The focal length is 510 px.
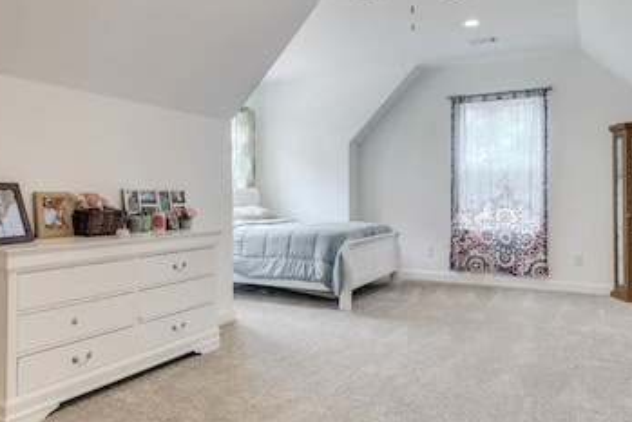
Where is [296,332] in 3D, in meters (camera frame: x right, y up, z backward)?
(-0.15, -0.95, -3.99)

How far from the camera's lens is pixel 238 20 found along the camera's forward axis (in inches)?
137

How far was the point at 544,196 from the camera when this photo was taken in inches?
221

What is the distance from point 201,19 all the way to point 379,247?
3104 millimetres

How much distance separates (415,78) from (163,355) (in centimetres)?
464

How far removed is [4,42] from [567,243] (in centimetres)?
544

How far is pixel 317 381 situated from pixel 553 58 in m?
4.59

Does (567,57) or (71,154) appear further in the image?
(567,57)

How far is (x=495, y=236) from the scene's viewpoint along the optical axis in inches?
233

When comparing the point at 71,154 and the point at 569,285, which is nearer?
the point at 71,154

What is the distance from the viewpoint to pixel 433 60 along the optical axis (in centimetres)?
594

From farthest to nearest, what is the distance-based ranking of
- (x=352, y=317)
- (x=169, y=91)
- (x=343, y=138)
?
1. (x=343, y=138)
2. (x=352, y=317)
3. (x=169, y=91)

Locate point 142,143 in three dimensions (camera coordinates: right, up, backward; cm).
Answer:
(-123, 48, -358)

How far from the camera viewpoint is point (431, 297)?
208 inches

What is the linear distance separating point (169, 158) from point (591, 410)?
3114mm

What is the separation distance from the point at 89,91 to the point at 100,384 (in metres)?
1.76

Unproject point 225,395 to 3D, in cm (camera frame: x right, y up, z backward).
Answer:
(-49, -100, -276)

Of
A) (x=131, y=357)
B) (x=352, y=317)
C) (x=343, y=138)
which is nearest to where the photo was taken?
(x=131, y=357)

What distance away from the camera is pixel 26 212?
108 inches

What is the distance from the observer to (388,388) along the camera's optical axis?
112 inches

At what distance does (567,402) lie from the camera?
8.59ft

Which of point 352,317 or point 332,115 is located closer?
point 352,317

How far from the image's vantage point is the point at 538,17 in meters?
4.37
